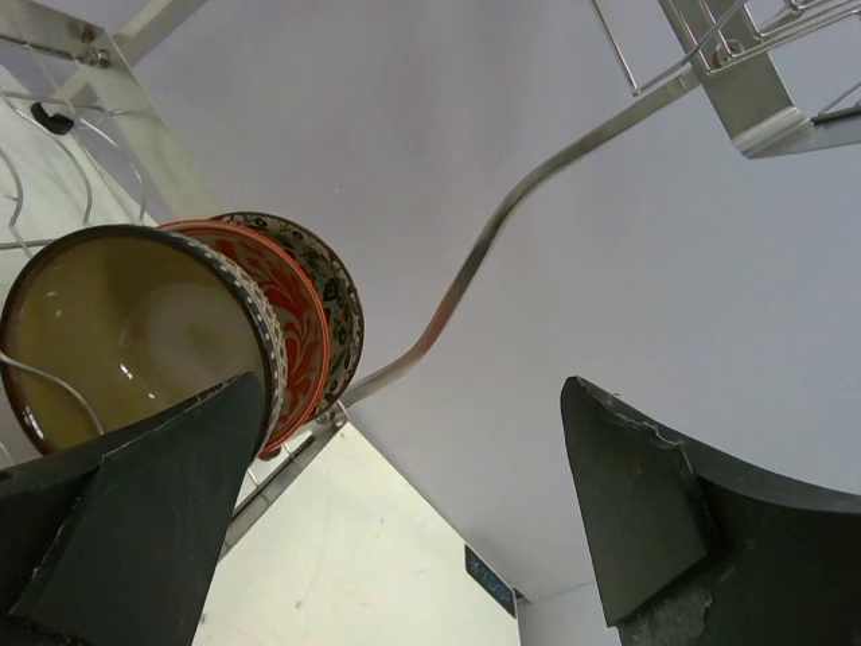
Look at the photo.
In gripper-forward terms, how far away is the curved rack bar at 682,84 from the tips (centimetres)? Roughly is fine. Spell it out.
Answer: Seventeen centimetres
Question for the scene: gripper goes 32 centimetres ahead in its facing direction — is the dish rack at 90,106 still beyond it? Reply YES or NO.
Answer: NO
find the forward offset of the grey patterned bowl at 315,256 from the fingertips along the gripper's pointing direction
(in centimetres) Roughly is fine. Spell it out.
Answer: Eleven centimetres
